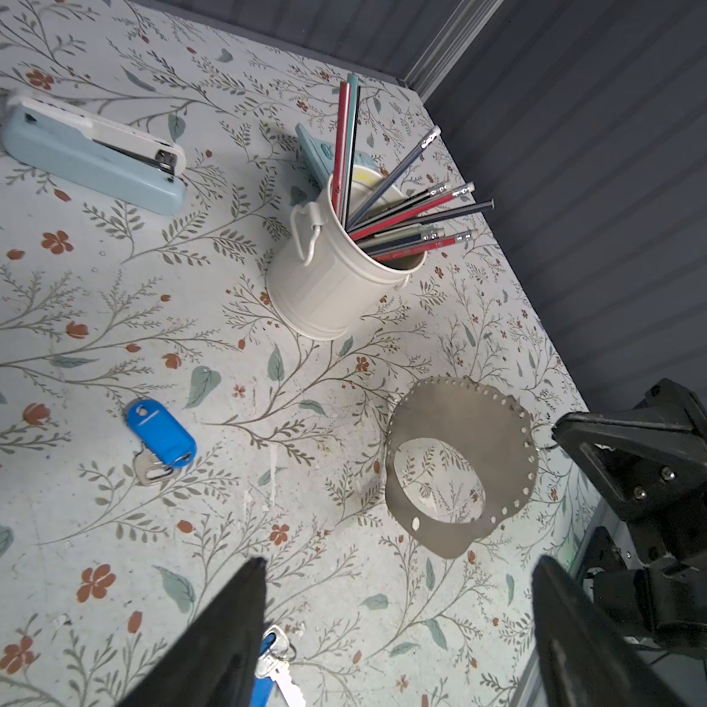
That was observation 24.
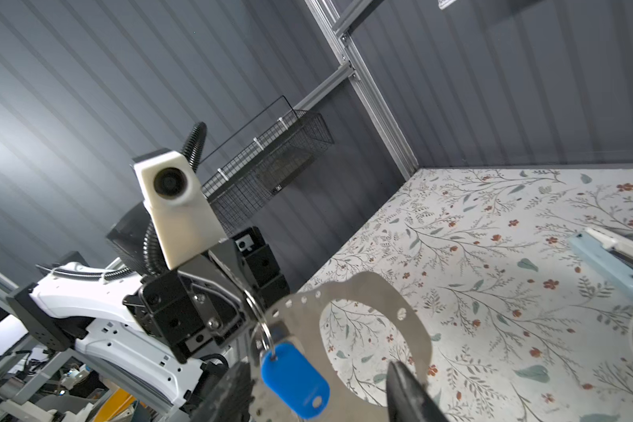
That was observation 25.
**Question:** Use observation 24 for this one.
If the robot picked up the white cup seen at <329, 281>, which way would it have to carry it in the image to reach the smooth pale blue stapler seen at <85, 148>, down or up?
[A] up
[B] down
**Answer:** [A] up

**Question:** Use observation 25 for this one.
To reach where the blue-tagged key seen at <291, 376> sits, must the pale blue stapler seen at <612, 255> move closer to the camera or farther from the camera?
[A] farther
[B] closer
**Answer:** [B] closer

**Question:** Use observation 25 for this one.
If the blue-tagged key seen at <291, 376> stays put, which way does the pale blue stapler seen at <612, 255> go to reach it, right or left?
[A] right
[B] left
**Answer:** [B] left

